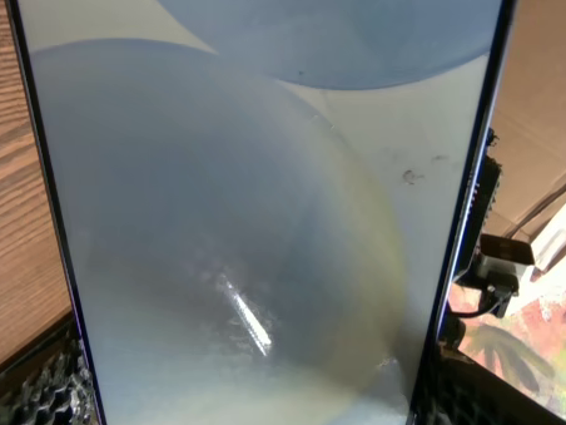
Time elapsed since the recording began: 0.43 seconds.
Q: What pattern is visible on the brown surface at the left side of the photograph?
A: The brown surface displays a streaked wood-grain pattern.
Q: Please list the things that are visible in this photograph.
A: The photograph shows a dark-edged rectangular panel, a brown wood-grained surface, dark textured material, small black objects, a cable and a colourful patterned area.
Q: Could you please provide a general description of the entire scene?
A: A flat, rectangular panel with a thin dark border fills most of the view, displaying large, pale blue-grey rounded shapes and a bright streak of glare. A brown, wood-grained surface lies to the left, while dark objects, a cable and a colourful patterned area appear to the right.
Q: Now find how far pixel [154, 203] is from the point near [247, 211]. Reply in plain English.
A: ~0.017 metres
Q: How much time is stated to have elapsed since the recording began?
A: The stated elapsed time is 0.43 seconds.
